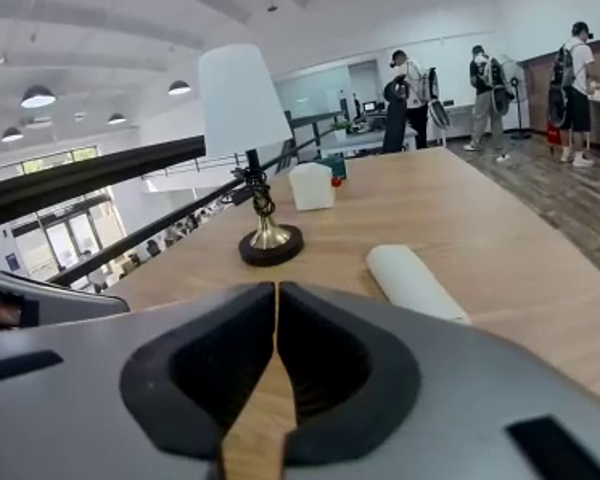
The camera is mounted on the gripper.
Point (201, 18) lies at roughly 3.46 m from the camera.
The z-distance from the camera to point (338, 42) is 4.01 m.
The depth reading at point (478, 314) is 0.26 m.
